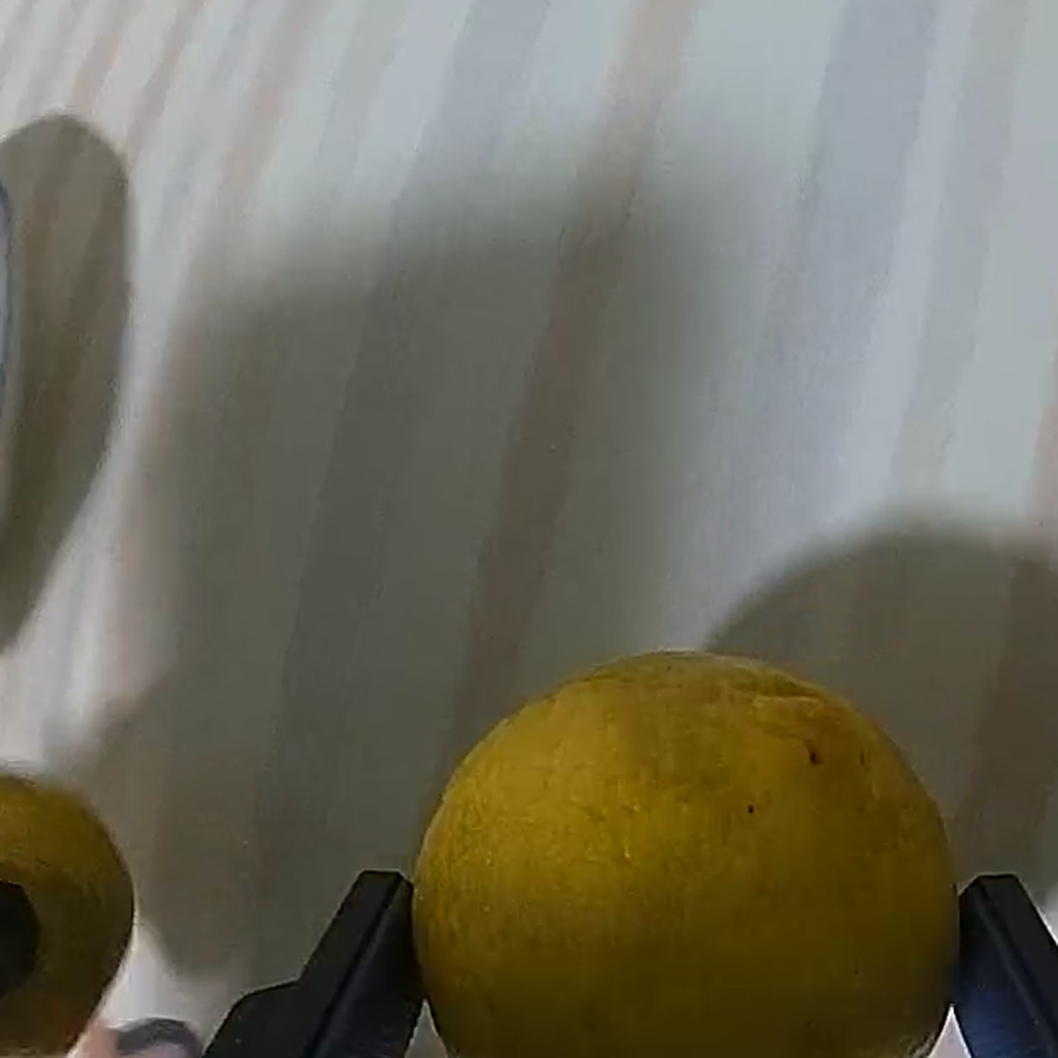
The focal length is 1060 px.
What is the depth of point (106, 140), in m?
0.22
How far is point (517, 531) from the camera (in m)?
0.17
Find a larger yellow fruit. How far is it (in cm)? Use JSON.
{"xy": [685, 932], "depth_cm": 8.4}
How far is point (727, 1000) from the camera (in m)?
0.08
